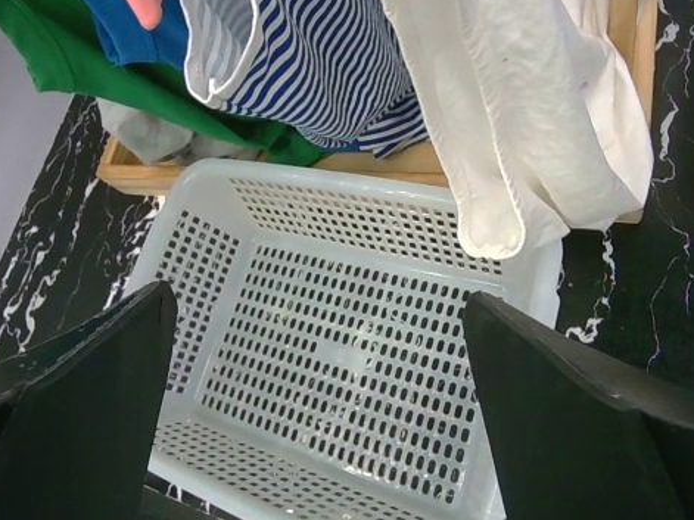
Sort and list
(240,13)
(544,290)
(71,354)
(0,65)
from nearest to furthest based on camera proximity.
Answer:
1. (71,354)
2. (240,13)
3. (544,290)
4. (0,65)

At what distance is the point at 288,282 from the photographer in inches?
22.54

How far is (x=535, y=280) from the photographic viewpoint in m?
0.39

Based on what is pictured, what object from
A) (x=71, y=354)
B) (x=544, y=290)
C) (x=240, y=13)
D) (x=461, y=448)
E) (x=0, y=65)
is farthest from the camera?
(x=0, y=65)

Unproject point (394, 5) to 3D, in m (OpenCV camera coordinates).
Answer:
(0.017, -0.090, 0.200)

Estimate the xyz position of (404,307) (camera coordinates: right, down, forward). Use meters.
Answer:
(0.051, 0.042, 0.521)

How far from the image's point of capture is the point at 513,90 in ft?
0.88

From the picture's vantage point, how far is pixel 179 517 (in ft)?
1.78

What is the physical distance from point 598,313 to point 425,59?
1.047 feet

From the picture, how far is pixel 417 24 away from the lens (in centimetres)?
21.1

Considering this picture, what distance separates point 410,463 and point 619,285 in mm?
222

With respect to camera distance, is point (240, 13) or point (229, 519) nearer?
point (240, 13)

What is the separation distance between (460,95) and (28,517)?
229mm

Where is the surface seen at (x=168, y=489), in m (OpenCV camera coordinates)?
(-0.171, 0.221, 0.555)

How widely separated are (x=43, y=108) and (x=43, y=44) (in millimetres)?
516

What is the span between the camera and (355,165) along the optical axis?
58.1 centimetres

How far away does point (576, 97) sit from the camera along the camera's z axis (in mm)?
271

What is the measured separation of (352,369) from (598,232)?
0.788ft

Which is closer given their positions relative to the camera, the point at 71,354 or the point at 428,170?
the point at 71,354

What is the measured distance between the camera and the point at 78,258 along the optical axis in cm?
69.8

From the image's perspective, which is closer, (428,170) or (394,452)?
(394,452)

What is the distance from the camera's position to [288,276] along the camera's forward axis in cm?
57.5

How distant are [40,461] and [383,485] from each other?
0.43m
